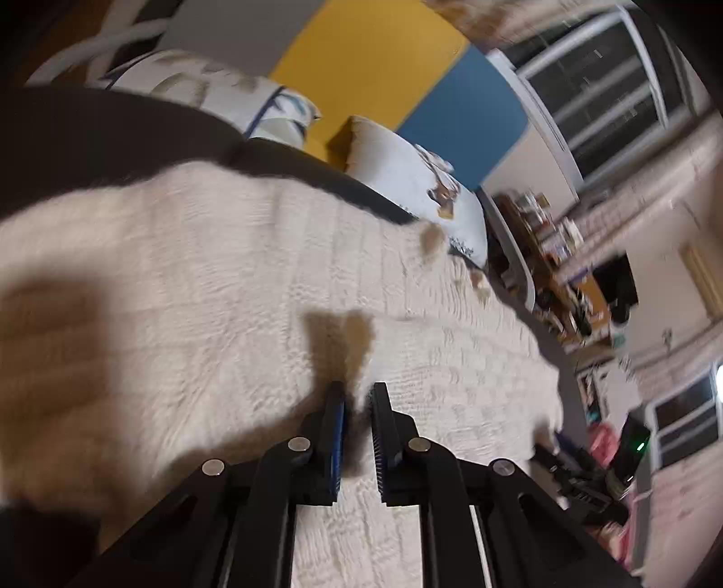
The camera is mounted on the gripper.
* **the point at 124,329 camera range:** 2.8 inches
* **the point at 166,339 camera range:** 3.2 inches
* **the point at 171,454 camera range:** 2.7 inches
